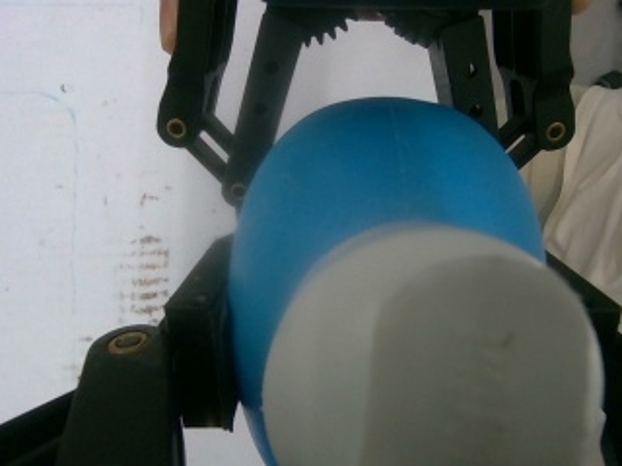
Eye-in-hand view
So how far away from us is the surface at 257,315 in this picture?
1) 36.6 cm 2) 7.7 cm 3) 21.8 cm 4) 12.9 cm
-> 2
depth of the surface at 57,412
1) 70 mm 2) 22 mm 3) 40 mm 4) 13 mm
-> 1
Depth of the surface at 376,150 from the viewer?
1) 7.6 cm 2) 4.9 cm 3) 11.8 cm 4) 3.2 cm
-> 1
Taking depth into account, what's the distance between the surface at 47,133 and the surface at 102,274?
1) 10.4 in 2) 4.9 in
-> 2
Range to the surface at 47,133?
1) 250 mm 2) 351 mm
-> 2
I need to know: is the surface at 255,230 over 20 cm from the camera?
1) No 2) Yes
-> 1
